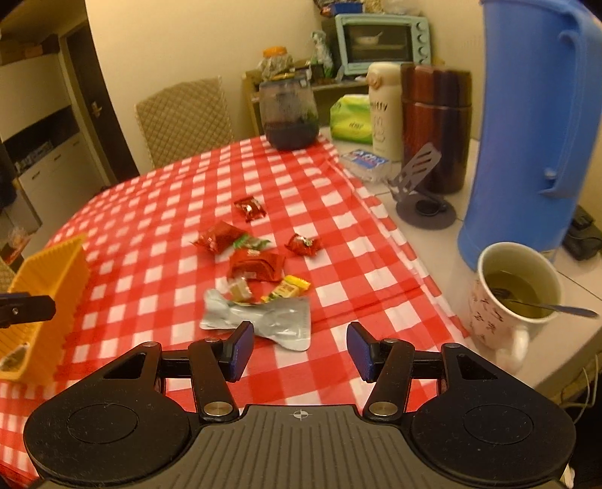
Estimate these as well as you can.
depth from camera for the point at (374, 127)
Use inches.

18.3

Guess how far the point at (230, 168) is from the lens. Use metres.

0.571

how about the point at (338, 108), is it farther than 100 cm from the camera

no

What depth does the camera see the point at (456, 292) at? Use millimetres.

263

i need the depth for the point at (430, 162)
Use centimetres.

30.8

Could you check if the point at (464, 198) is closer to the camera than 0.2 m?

no

